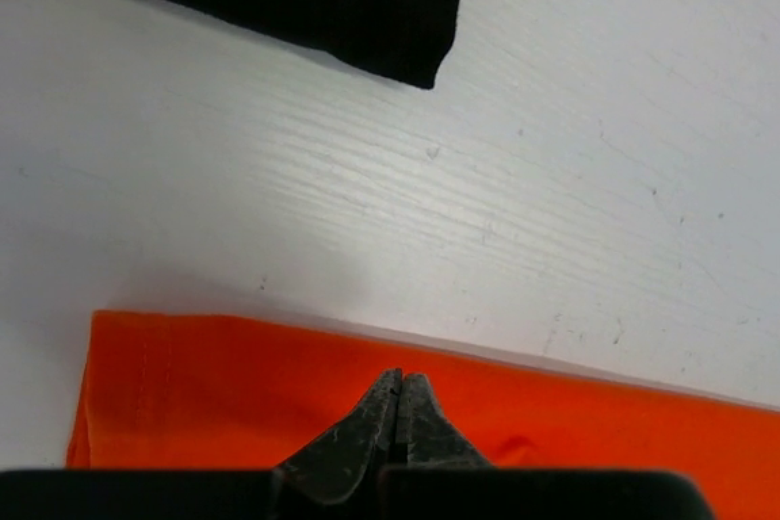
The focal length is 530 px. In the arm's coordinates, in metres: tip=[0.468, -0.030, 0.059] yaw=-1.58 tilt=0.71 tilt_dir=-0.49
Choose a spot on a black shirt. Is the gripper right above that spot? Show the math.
Black shirt: pixel (354, 22)
Going straight down, the gripper lands at: (370, 348)
Error right in the picture ~ -0.009 m
Error up in the picture ~ 0.093 m
Picture right, in the arm's axes = (cos(yaw), sin(yaw)) = (cos(-1.58), sin(-1.58)) = (-0.009, -1.000)
Picture up, in the arm's axes = (-sin(yaw), cos(yaw)) = (1.000, -0.009)
Move = error right * picture right + error up * picture up = -0.009 * (-0.009, -1.000) + 0.093 * (1.000, -0.009) = (0.093, 0.008) m
New position = tip + move = (0.468, -0.030) + (0.093, 0.008) = (0.561, -0.022) m
Length of the move = sqrt(0.093**2 + 0.008**2) = 0.093 m
Lined up (within 0.02 m)? 0.093 >= 0.02, so no
